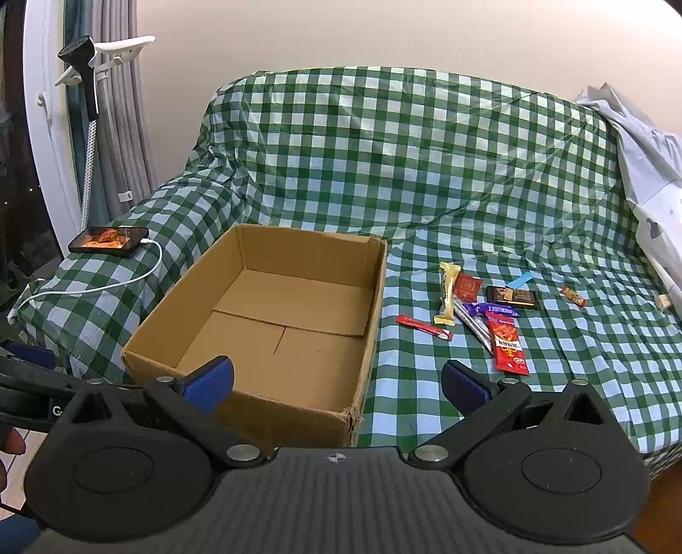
farther from camera (the surface at [155, 391] vs the surface at [343, 477]): The surface at [155, 391]
greater camera distance (the surface at [602, 194], the surface at [346, 416]): The surface at [602, 194]
the surface at [443, 163] depth (from camera): 73.4 cm
Euclidean the surface at [443, 163]–the surface at [602, 194]: 53.3 cm
camera depth of the surface at [87, 158]: 63.2 cm
depth reading for the surface at [388, 313]: 57.0 cm
the surface at [346, 416]–the surface at [155, 391] distance: 21.7 cm
